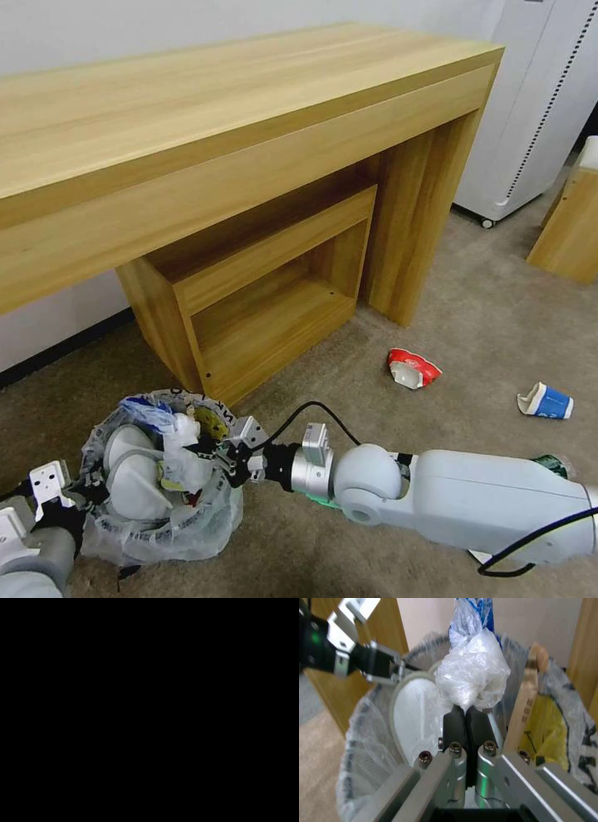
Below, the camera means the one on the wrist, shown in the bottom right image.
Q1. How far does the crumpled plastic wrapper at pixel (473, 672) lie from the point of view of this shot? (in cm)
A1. approx. 12.3 centimeters

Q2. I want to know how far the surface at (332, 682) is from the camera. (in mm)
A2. approx. 484 millimeters

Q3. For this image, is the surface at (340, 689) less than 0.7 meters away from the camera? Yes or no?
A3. yes

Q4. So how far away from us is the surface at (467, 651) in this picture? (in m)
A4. approx. 0.125 meters

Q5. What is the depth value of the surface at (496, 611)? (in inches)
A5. approx. 27.2 inches

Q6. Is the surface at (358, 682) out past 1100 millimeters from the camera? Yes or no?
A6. no

